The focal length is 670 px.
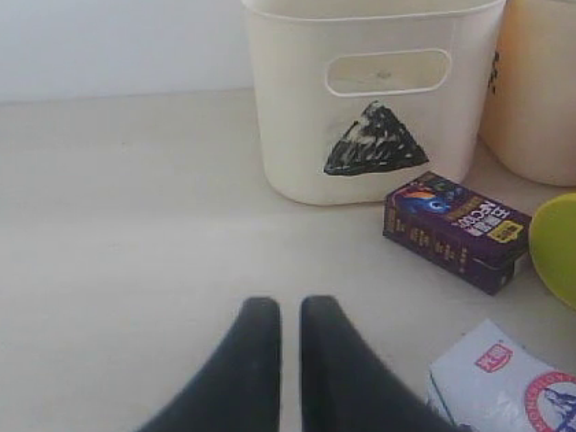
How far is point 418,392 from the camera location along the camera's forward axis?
0.340 m

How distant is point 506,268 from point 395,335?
7.5 cm

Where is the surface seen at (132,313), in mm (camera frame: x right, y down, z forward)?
(-91, 57, 397)

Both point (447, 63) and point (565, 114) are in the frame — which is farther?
point (565, 114)

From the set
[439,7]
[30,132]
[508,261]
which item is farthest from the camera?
[30,132]

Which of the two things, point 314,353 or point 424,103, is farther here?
point 424,103

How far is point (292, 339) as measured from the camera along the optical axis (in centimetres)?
11.5

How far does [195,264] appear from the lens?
0.434 m

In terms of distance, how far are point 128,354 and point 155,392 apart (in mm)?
34

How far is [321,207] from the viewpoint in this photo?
48.5 cm

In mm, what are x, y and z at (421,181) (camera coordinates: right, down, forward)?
(89, -23, 450)

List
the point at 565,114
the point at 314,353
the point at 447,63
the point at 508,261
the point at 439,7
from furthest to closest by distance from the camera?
1. the point at 439,7
2. the point at 565,114
3. the point at 447,63
4. the point at 508,261
5. the point at 314,353

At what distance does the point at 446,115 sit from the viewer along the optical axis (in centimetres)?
44.6

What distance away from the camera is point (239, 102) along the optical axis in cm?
64.6

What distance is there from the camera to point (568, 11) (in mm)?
412

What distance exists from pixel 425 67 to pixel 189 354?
0.261m

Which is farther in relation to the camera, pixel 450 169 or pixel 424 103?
pixel 450 169

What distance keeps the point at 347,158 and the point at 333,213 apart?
45 mm

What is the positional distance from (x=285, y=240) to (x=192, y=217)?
0.241ft

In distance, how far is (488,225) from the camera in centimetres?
40.2

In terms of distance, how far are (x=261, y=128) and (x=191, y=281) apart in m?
0.126

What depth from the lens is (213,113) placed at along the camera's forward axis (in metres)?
0.627

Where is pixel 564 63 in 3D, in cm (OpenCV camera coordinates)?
(17.8, -9.8, 43.4)
